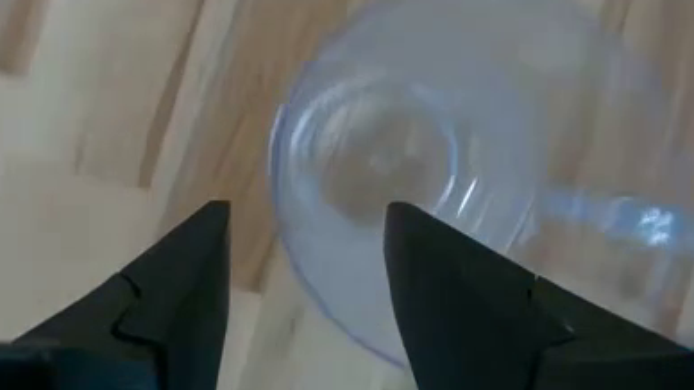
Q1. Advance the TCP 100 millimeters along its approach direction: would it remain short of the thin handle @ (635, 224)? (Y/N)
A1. N.

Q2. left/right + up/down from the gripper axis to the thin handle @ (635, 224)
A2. 0.109 meters to the right, 0.036 meters down.

